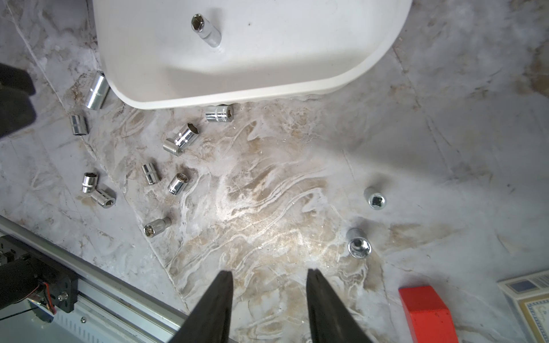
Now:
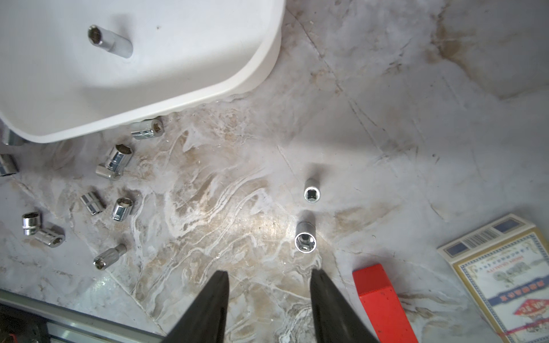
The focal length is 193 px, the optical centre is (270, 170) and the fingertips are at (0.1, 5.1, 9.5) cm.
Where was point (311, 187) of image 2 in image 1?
[377, 194]
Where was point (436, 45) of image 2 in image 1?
[529, 78]
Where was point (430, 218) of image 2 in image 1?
[494, 249]
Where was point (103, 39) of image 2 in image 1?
[204, 27]
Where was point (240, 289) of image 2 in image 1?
[276, 284]
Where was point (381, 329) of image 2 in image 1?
out of view
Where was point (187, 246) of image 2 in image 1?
[231, 231]
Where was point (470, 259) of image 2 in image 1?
[539, 299]
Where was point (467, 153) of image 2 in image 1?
[547, 189]
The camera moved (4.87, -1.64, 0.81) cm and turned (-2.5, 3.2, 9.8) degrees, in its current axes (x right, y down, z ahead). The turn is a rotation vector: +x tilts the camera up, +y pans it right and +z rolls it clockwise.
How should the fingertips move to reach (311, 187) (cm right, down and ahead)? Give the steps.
Same point in image 1: (377, 194)
Lens distortion: small
Without the rotation = (377, 194) rotated by (2.5, -3.2, -9.8) degrees = (365, 168)
Shift in x = 365 - 311 = 54 px
Pixels from centre = 365 - 270 = 95 px
Depth = (focal length · move right - pixels from centre · move ahead) / shift = (193 · 4.87 - 95 · 0.81) / 54 = (939.91 - 76.95) / 54 = 862.96 / 54 = 16.0 cm
Right of the camera = (x - centre x) · depth / focal length = (311 - 270) · 16.0 / 193 = 3.4 cm
Down from the camera = (y - centre y) · depth / focal length = (187 - 170) · 16.0 / 193 = 1.4 cm
From the fingertips = (right, down, depth) - fingertips = (3.4, 1.4, 16.0) - (0.1, 5.1, 9.5) = (3.3, -3.7, 6.5) cm
If I closed now, would that point be between the fingertips? no
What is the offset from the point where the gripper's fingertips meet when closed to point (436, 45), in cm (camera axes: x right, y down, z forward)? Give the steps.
Same point in image 1: (529, 78)
Lens distortion: small
Without the rotation = (529, 78) rotated by (2.5, -3.2, -9.8) degrees = (488, 34)
Shift in x = 488 - 436 = 52 px
Pixels from centre = 488 - 270 = 218 px
Depth = (focal length · move right - pixels from centre · move ahead) / shift = (193 · 4.87 - 218 · 0.81) / 52 = (939.91 - 176.58) / 52 = 763.33 / 52 = 14.7 cm
Right of the camera ≈ 12.7 cm
Down from the camera ≈ -8.9 cm
From the fingertips = (right, down, depth) - fingertips = (12.7, -8.9, 14.7) - (0.1, 5.1, 9.5) = (12.6, -14.0, 5.2) cm
If I closed now, would that point be between the fingertips? no
